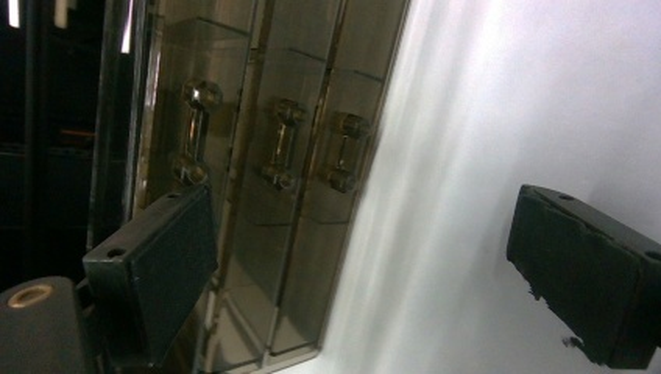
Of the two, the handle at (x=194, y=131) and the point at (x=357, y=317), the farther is the point at (x=357, y=317).
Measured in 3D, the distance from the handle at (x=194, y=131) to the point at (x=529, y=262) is 107 millimeters.
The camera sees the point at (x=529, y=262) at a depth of 86 millimeters.
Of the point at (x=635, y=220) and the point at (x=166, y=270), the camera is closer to the point at (x=166, y=270).
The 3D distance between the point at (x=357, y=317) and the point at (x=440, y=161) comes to 92 millimeters.
